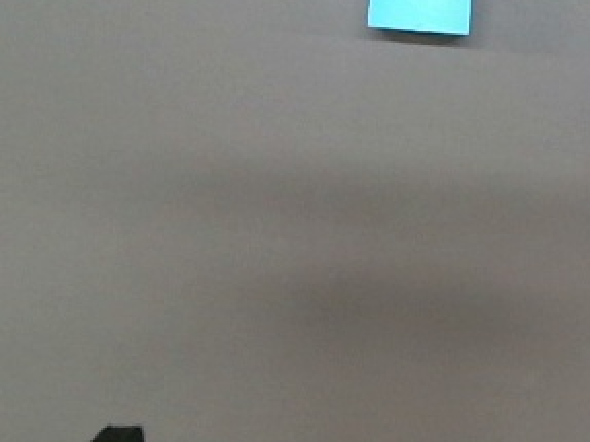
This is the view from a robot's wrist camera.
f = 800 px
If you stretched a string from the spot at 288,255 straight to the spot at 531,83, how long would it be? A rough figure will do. 21 cm
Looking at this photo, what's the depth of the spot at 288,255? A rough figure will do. 58 cm
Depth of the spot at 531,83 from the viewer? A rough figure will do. 52 cm
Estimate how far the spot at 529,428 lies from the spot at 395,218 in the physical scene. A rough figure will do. 19 cm
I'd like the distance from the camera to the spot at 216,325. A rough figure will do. 61 cm
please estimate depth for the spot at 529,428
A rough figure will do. 59 cm
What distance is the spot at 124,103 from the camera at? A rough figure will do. 58 cm
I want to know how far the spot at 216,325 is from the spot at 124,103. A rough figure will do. 17 cm
